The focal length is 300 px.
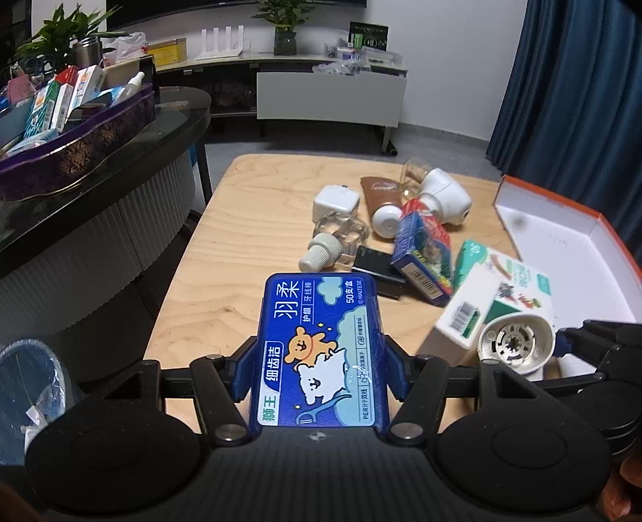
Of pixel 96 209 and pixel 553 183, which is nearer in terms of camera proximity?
pixel 96 209

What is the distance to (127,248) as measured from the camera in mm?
377

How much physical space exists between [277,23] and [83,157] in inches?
48.14

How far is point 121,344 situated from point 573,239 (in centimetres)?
83.2

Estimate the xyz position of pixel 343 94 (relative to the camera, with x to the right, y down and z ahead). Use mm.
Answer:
(95, -721, 1046)

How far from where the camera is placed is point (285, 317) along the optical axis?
13.9cm

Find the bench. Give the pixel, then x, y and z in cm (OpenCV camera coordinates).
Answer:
(240, 240), at (-7.6, -3.2, 28.0)

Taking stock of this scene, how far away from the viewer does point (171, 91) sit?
1.779 ft

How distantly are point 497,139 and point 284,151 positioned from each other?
124.7cm

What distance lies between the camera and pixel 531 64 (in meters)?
0.971

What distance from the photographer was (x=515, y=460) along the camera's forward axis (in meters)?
0.042

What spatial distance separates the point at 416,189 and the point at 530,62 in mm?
1576

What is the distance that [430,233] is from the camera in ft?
0.837

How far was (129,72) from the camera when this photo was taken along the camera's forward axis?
14.26 inches

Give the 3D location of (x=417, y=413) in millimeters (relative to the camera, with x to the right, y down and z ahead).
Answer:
(25, 36, 68)

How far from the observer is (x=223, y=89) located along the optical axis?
111.6cm

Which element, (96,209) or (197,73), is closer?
(96,209)

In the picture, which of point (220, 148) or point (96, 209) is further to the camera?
point (220, 148)
